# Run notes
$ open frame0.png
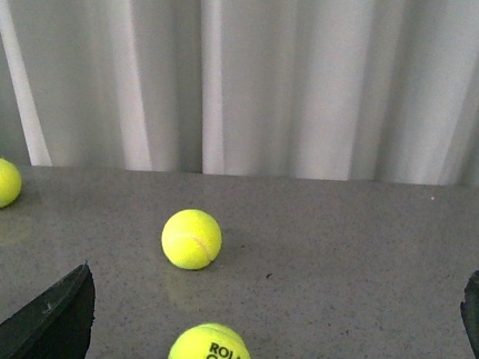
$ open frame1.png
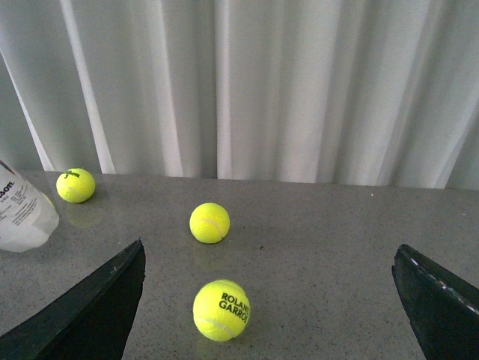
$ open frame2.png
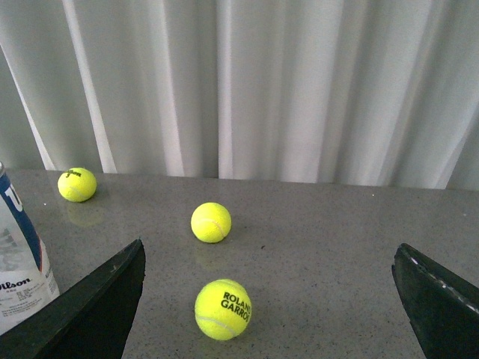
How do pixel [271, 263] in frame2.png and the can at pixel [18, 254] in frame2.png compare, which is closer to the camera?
The can at pixel [18, 254] in frame2.png.
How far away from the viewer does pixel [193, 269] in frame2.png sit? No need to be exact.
45 centimetres.
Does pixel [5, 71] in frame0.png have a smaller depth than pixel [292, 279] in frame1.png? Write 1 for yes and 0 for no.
0
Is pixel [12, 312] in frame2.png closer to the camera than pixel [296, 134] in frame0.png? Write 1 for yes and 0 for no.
1
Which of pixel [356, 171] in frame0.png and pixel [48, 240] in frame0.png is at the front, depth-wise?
Pixel [48, 240] in frame0.png.
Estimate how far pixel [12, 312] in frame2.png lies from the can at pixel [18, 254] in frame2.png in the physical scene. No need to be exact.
7 centimetres.
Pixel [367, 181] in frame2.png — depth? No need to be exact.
71 centimetres.
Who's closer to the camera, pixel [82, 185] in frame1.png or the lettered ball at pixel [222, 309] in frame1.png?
The lettered ball at pixel [222, 309] in frame1.png.
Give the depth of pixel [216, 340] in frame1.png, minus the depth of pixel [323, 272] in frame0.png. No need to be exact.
-18 centimetres.
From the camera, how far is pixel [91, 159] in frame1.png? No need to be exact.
73 centimetres.
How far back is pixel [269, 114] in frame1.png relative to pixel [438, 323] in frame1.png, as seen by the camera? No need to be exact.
56 centimetres.
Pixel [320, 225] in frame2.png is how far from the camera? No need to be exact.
55 centimetres.
